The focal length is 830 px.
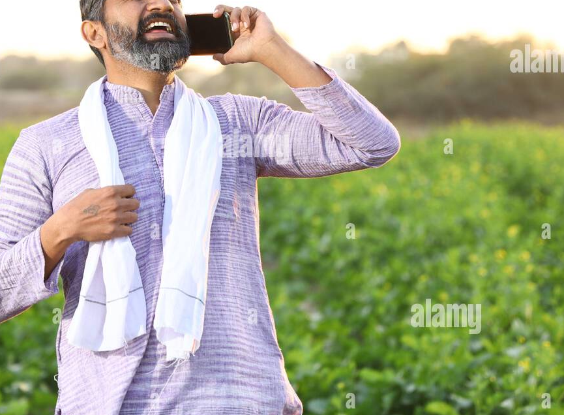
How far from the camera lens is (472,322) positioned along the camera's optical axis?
4971 mm

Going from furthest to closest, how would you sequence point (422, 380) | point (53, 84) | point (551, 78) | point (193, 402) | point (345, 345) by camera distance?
point (53, 84) > point (551, 78) > point (345, 345) > point (422, 380) > point (193, 402)

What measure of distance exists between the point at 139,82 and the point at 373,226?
19.8 feet

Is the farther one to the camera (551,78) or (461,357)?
(551,78)

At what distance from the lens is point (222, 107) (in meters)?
2.09

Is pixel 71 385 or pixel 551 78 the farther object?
pixel 551 78

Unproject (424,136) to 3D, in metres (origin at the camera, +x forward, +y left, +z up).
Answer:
(19.70, -3.34, 1.68)

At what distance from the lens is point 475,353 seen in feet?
15.6

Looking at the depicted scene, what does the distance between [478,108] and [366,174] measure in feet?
70.9

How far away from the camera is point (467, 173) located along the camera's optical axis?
11.3 meters

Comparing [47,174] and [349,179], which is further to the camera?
[349,179]

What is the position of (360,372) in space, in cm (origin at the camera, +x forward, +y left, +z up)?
(413, -38, -81)

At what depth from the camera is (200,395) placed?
1.79 metres

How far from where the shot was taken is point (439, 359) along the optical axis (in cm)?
428

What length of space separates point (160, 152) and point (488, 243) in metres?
5.37

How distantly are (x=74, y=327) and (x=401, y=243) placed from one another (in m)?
5.33

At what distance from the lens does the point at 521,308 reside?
199 inches

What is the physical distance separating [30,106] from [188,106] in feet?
120

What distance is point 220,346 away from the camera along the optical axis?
1.83 meters

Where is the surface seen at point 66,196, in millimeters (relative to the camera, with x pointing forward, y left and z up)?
(1887, 492, 24)

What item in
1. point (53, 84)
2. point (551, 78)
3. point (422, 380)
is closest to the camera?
point (422, 380)

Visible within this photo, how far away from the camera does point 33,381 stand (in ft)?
14.8

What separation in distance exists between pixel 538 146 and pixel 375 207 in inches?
232
